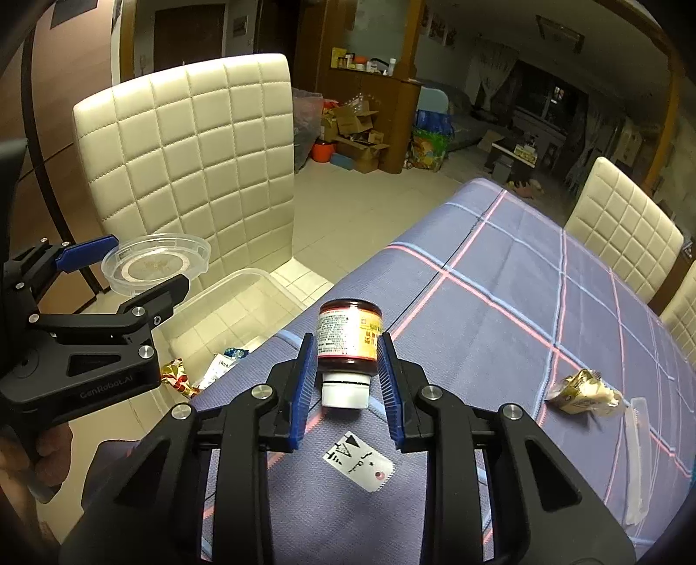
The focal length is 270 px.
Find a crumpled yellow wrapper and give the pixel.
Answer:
[583,391]

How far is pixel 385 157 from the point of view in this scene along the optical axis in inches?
85.72

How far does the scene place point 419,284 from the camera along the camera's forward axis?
26.3 centimetres

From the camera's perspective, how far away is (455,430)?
61 millimetres

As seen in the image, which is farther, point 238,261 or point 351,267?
point 351,267

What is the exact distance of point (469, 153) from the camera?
127.68 inches

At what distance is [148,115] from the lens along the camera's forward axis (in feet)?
0.817

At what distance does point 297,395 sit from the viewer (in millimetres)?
80

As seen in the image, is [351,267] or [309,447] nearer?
[309,447]

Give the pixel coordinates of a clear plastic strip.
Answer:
(637,456)

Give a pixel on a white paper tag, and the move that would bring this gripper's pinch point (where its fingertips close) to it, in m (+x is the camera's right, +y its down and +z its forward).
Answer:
(359, 460), offset (0.006, 0.082, 0.016)

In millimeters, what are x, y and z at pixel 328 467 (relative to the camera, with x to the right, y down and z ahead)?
(-12, 121, 140)

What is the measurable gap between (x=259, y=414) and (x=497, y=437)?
0.237 feet

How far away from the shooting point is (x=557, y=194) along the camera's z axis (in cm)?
307.0

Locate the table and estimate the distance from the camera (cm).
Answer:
(500, 313), 25.0 cm

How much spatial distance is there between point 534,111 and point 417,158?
4135 mm

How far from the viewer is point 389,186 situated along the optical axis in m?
2.063

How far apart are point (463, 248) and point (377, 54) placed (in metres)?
2.535

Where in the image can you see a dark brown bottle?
(348, 347)

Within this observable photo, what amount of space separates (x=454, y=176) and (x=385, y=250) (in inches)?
103.65

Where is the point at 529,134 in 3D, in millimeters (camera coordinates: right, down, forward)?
(3812, -3040, 4044)

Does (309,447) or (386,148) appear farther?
(386,148)
